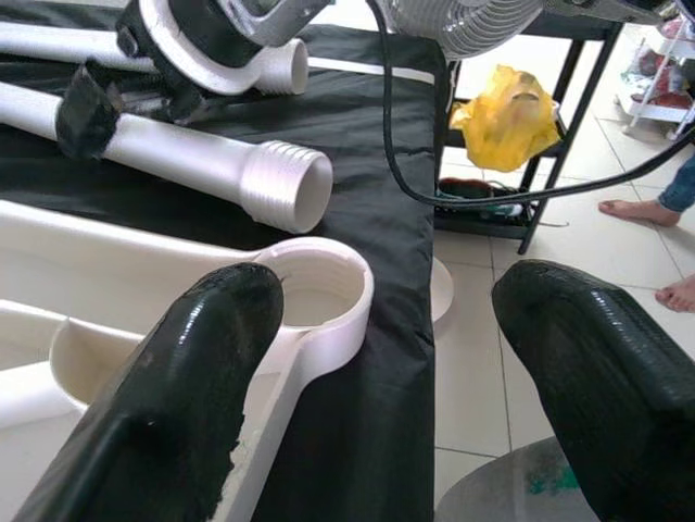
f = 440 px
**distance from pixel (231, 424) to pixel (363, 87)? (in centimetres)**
Around 46.3 cm, point to point.

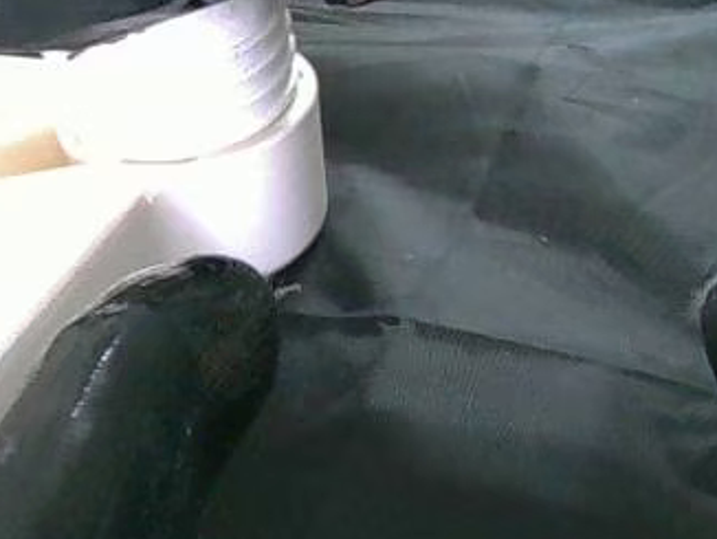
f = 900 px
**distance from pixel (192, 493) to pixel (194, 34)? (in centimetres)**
Around 9.7 cm, point to point.

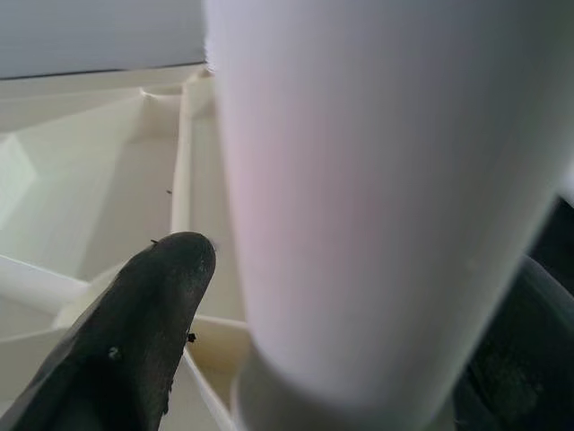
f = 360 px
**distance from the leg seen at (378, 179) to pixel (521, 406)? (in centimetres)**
Around 4.5 cm, point to point.

